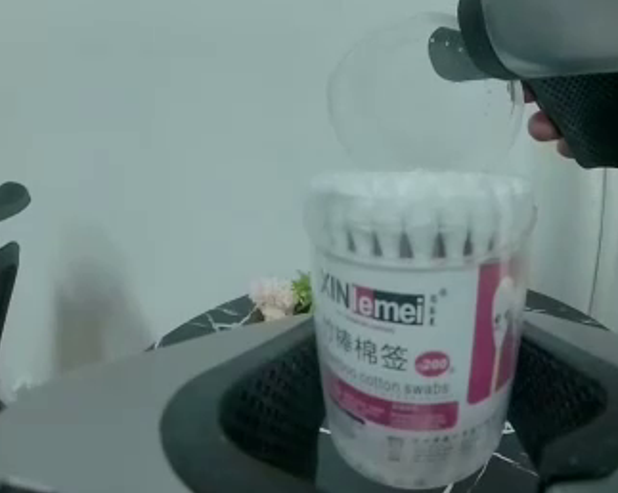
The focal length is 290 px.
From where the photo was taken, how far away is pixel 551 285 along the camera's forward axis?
0.863m

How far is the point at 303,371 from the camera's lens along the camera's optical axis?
0.285ft

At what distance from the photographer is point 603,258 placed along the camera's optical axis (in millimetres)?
517

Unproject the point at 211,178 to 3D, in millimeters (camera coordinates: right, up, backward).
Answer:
(-236, 152, -702)

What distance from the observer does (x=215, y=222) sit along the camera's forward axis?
733mm

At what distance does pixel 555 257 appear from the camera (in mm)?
827

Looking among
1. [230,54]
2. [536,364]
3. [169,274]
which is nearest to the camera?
[536,364]

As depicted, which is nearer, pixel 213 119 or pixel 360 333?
pixel 360 333

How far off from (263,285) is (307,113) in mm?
411

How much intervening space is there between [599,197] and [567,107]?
0.746 metres

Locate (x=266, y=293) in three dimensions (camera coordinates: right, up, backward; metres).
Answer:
(-0.082, -0.091, -0.597)

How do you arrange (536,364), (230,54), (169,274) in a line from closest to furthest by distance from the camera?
(536,364)
(230,54)
(169,274)

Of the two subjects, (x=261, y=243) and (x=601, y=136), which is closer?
(x=601, y=136)

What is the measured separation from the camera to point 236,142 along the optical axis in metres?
0.684

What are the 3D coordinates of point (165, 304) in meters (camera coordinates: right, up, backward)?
(-0.368, -0.155, -0.778)

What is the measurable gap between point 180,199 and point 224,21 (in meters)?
0.435

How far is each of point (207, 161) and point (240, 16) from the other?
1.184 feet

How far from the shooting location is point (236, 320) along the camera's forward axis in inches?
24.58

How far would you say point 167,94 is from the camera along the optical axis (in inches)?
25.05

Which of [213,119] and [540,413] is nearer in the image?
[540,413]

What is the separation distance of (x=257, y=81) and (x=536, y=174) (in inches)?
38.99

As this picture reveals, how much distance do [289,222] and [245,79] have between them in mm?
365

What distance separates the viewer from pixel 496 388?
0.198ft
